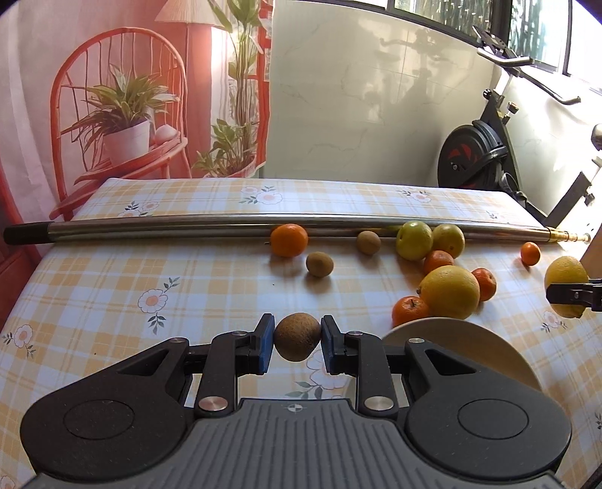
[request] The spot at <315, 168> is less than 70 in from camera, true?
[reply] yes
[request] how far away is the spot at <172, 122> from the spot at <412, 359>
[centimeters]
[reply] My estimate is 78.5 cm.
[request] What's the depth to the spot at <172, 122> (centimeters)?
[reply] Roughly 65.3 cm from the viewpoint.
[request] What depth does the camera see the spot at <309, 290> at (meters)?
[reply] Looks like 0.276 m.
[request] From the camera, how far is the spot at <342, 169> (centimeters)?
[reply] Close to 145.3 cm.
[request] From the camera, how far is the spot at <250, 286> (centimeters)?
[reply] 27.4 cm or so.
